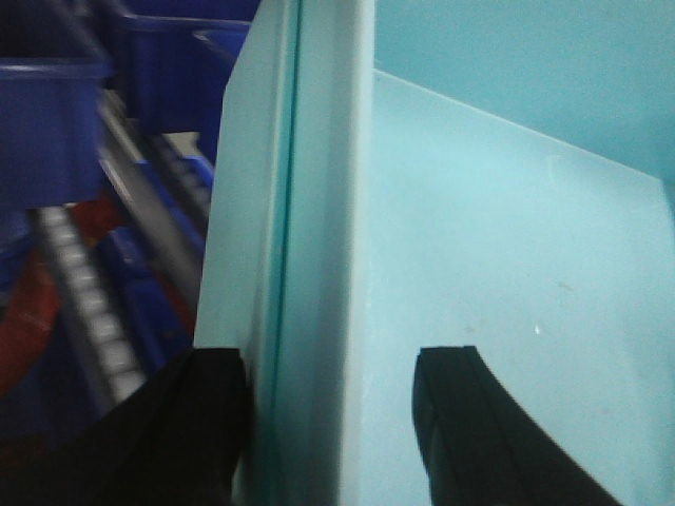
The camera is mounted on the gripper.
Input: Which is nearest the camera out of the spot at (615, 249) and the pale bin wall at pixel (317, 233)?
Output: The pale bin wall at pixel (317, 233)
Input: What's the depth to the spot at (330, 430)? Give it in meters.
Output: 0.083 meters
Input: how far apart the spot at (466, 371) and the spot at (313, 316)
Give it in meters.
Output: 0.029 meters
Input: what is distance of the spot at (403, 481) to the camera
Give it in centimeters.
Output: 19.4 centimeters
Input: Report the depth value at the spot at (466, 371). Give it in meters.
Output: 0.092 meters
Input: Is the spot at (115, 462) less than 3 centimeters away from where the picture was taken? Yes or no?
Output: No
